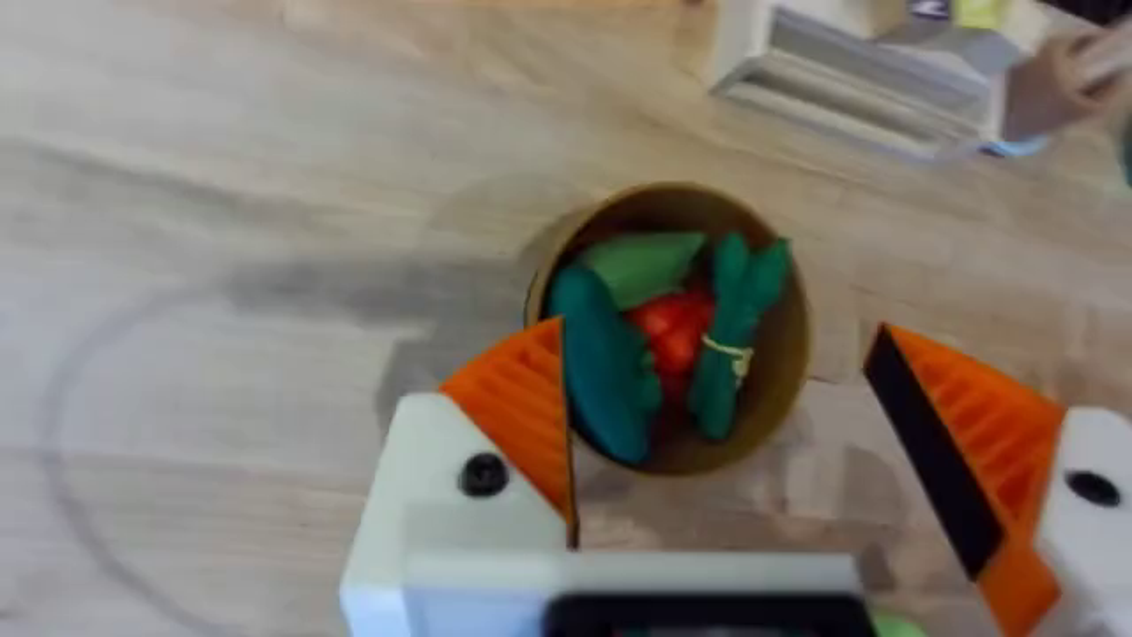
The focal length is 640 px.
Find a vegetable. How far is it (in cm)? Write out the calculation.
Position in the image: (604, 368)
Opposite edges: (586, 269), (630, 464)
Apparent size = sqrt((630 - 586)^2 + (464 - 269)^2) = 200 px
True size: about 8.9 cm
Depth = focal length * true size / apparent size = 640 * 8.9 / 200 = 28.5 cm
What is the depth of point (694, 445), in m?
0.327
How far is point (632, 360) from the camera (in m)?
0.310
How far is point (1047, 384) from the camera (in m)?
0.479
